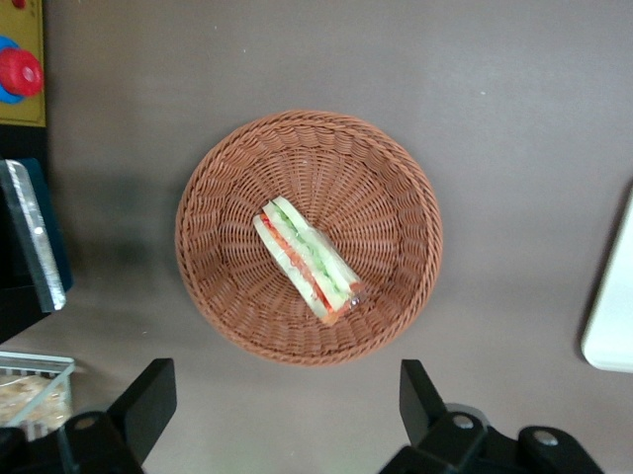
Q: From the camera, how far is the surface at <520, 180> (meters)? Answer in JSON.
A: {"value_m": 0.451}
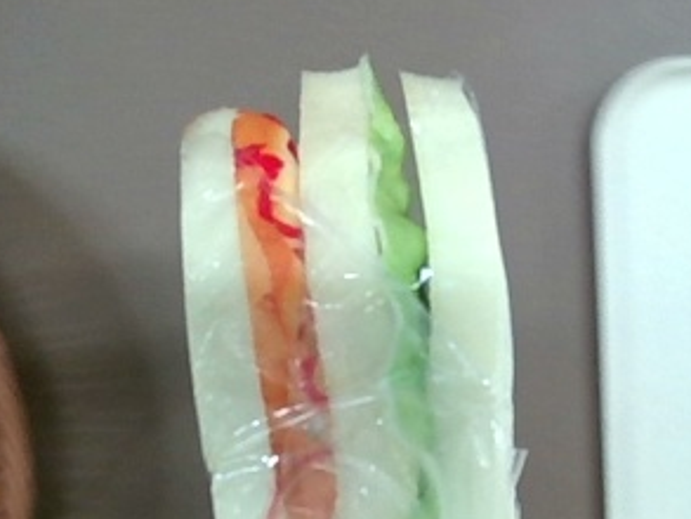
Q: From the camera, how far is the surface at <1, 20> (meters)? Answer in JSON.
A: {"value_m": 0.399}
